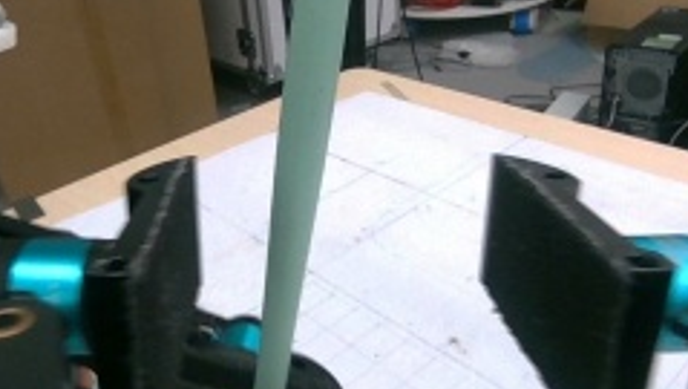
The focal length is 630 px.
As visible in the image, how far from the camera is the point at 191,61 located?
1932 millimetres

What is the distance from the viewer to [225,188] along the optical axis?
20.36 inches

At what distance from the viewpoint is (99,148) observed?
71.22 inches

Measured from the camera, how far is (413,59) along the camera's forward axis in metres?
2.61

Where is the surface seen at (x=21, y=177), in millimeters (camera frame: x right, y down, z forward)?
(-915, -49, 1685)

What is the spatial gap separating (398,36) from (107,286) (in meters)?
2.83

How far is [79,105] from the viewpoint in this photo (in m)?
1.73

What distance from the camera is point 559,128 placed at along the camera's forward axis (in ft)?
1.94

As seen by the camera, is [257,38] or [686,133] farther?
[257,38]

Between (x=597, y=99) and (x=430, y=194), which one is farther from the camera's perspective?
(x=597, y=99)

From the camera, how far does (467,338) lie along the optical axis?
35.7 cm

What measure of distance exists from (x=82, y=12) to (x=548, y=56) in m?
1.76

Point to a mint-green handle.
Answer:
[312, 125]

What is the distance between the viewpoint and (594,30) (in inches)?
102.08

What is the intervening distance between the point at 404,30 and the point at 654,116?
1.35m

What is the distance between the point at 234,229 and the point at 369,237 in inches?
4.01

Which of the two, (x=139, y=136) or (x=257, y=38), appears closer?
(x=139, y=136)

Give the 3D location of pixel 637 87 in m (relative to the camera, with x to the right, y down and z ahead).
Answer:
(0.720, -0.264, 1.615)
